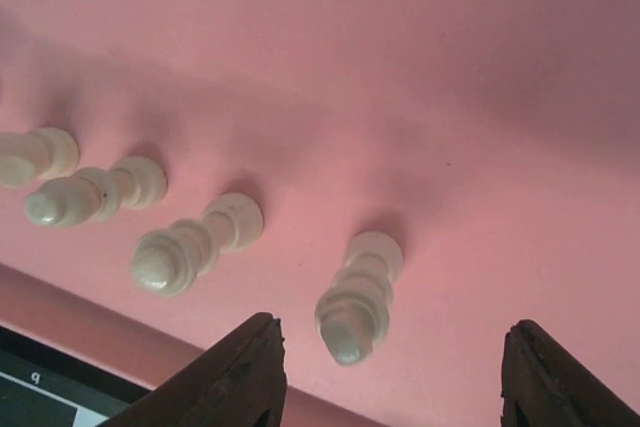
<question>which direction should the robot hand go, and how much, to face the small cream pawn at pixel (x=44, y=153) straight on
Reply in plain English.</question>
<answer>10.6 centimeters left and 1.6 centimeters up, roughly.</answer>
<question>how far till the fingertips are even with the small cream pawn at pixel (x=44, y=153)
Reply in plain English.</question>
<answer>About 5.8 centimeters along the axis.</answer>
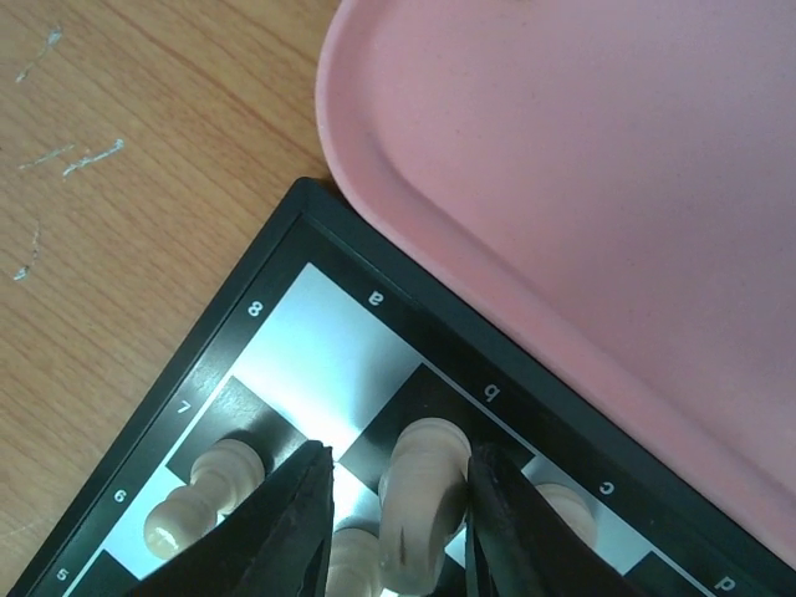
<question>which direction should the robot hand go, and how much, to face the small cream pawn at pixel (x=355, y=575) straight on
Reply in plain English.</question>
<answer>1.0 centimeters left and 2.8 centimeters down, roughly.</answer>
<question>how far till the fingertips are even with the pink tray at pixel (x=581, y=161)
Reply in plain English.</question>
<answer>About 3.9 centimeters along the axis.</answer>
